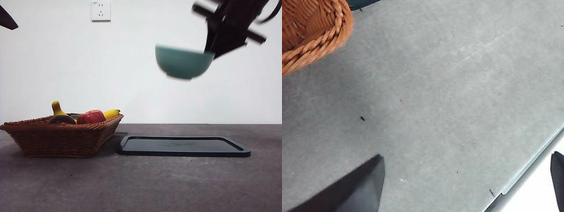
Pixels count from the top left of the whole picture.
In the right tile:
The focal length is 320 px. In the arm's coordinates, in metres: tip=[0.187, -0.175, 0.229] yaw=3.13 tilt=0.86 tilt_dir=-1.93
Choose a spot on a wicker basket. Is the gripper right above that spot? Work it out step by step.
Wicker basket: pixel (289, 15)
Where the gripper would land: (387, 204)
Offset right in the image ≈ -0.114 m
Offset up in the image ≈ 0.166 m
Image right, in the arm's axes = (cos(yaw), sin(yaw)) = (cos(3.13), sin(3.13)) = (-1.000, 0.012)
Image up, in the arm's axes = (-sin(yaw), cos(yaw)) = (-0.012, -1.000)
Move = offset right × image right + offset up × image up = -0.114 × (-1.000, 0.012) + 0.166 × (-0.012, -1.000) = (0.112, -0.167) m
Target = tip + move = (0.187, -0.175) + (0.112, -0.167) = (0.299, -0.342) m
Distance to move = √(0.112² + (-0.167)²) = 0.201 m
Lined up (within 0.02 m)? 0.201 ≥ 0.02, so no
